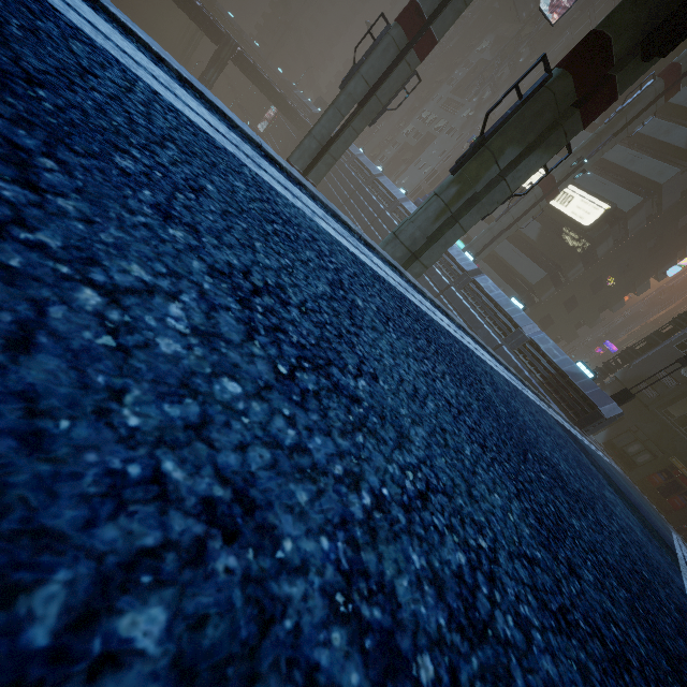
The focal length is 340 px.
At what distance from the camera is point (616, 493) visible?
582cm

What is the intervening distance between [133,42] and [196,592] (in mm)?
2782

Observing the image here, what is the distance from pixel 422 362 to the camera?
184cm

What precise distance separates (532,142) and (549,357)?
12.5 m

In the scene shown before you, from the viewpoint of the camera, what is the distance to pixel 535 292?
113 ft

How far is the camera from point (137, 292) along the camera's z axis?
0.61 meters

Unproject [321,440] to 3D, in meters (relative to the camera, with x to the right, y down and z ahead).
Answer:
(-0.05, 0.20, 0.72)

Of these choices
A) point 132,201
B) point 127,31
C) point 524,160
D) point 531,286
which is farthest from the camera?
point 531,286

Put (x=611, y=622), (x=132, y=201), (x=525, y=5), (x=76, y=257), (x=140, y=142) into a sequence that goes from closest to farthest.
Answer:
1. (x=76, y=257)
2. (x=132, y=201)
3. (x=140, y=142)
4. (x=611, y=622)
5. (x=525, y=5)

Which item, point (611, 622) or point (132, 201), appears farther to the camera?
point (611, 622)

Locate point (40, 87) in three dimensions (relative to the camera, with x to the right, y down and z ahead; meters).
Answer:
(-0.74, -0.62, 0.84)

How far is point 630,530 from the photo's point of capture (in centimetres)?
369

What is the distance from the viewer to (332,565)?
0.53 meters

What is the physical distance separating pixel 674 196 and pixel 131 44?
42617mm

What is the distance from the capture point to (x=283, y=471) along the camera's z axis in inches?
23.0

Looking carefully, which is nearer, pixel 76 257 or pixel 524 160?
pixel 76 257

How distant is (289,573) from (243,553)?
0.08m

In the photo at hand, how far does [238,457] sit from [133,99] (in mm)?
1442

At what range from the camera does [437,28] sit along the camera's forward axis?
1658 cm

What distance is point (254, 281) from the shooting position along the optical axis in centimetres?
99

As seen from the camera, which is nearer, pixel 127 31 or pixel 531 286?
pixel 127 31

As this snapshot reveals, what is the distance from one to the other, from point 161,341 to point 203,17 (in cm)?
5422

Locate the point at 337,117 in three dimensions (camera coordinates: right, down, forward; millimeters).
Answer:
(-309, -11820, 17969)
